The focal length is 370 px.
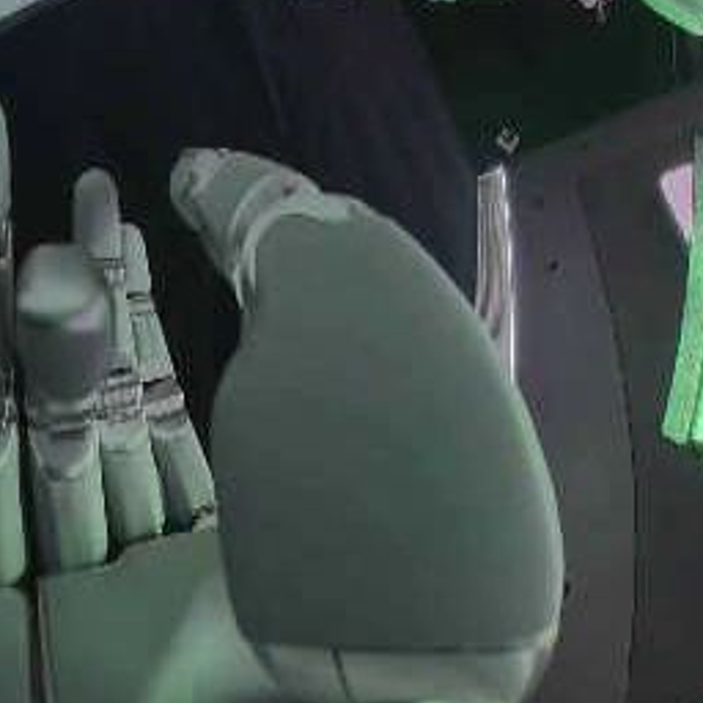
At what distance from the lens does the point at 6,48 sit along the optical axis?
0.449ft

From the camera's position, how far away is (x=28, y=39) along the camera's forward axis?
151 millimetres

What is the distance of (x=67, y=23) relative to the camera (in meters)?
0.18

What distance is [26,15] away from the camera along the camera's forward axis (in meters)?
0.14

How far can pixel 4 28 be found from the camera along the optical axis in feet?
0.43
